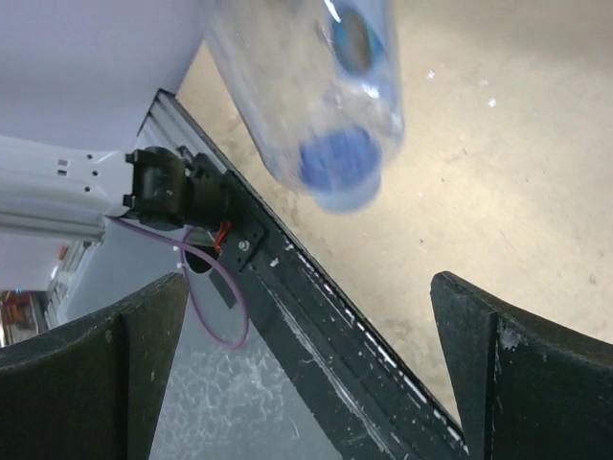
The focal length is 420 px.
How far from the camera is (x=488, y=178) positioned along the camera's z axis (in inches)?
14.08

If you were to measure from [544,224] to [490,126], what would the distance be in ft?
0.324

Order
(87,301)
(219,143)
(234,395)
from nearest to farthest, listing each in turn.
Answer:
(234,395), (219,143), (87,301)

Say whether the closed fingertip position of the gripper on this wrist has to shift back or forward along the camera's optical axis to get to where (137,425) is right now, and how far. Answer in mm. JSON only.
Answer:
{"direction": "back", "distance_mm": 42}

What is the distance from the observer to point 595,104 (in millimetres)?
311

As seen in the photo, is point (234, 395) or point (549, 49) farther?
point (234, 395)

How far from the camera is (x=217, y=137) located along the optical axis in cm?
62.0

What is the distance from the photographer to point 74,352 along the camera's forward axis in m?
0.080

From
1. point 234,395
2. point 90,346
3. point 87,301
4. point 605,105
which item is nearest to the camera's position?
point 90,346

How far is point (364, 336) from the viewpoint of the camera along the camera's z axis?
414mm

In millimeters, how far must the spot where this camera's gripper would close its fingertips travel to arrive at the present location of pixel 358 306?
289

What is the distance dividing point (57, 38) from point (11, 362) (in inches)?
26.82

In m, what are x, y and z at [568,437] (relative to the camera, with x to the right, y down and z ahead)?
(0.045, 0.036, 0.069)

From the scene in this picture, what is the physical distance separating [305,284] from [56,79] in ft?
1.655

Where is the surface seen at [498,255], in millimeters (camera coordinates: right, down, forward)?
(161, 21, 344)

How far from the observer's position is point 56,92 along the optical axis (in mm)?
643

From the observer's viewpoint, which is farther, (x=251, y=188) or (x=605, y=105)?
(x=251, y=188)

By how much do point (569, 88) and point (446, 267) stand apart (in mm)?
175

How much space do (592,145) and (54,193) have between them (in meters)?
0.474

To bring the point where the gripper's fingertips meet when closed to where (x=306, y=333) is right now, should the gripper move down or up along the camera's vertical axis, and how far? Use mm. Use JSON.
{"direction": "down", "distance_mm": 98}

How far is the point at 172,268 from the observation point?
0.639 metres

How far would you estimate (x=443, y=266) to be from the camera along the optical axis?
37.4 centimetres

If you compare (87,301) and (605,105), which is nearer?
(605,105)

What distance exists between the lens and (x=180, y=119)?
2.257 feet

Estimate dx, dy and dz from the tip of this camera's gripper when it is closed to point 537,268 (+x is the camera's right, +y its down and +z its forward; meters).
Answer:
(0.183, 0.013, 0.174)

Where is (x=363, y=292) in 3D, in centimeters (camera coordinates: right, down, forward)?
(5.8, 6.4, 42.4)

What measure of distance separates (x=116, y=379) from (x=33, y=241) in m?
0.996
